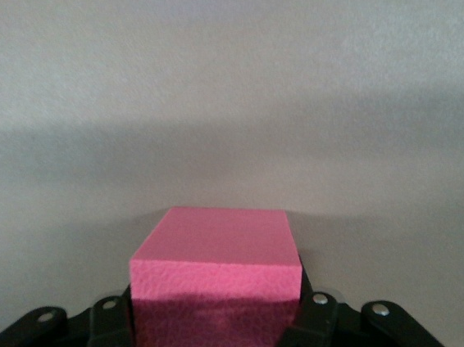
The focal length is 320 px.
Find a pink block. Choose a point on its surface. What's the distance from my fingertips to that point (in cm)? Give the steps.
Where the fingertips would meet: pixel (224, 267), depth: about 16.4 cm
Pink block: pixel (216, 272), depth: about 11.3 cm
Forward = object depth - fingertip depth = 11.3 - 16.4 = -5.1 cm
Right of the fingertips: about 0.1 cm
Down from the fingertips: about -1.7 cm
Distance = sqrt(forward^2 + right^2 + down^2) = sqrt((-5.1)^2 + 0.1^2 + (-1.7)^2) = 5.4 cm
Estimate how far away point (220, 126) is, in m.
0.160
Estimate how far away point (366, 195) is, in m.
0.163
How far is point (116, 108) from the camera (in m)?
0.160
